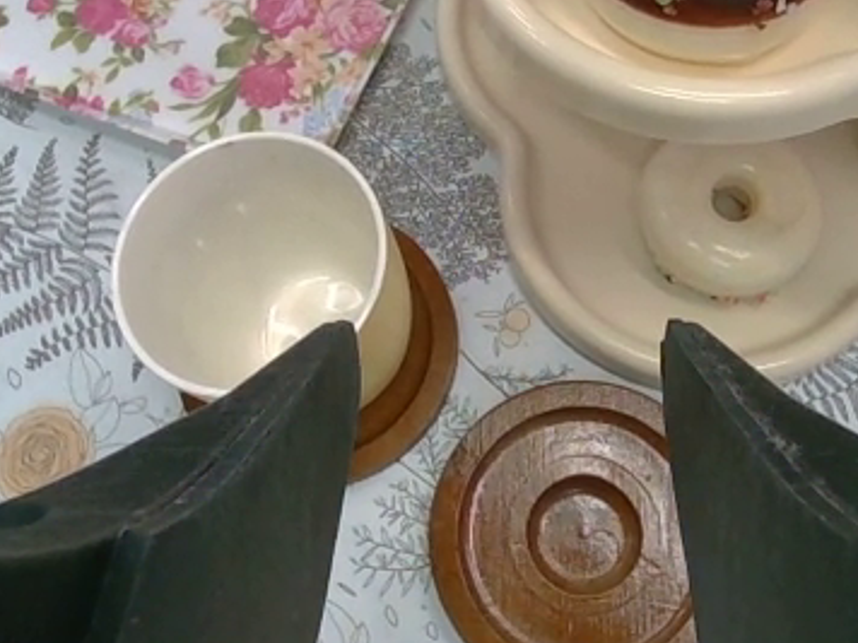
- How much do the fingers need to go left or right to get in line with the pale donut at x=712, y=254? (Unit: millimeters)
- Right: 72 millimeters.
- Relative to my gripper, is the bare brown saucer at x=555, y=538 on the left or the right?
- Right.
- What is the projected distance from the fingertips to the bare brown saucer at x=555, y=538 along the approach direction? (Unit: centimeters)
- 5.0 centimeters.
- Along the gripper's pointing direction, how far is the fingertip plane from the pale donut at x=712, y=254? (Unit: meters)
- 0.134 meters.
